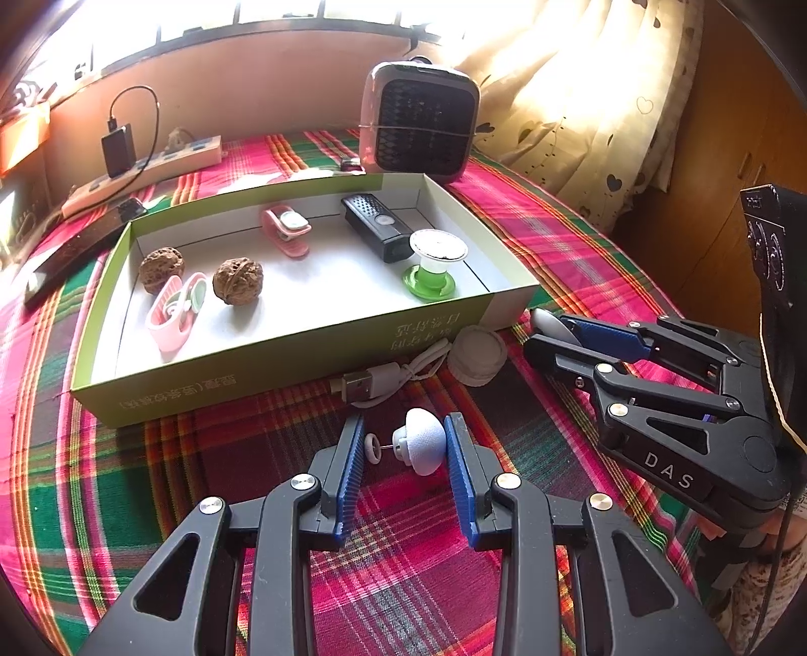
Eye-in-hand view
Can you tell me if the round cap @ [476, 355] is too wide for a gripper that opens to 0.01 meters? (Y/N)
Y.

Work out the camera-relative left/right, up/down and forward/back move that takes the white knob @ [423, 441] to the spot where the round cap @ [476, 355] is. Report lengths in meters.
right: 0.029; up: 0.028; forward: 0.043

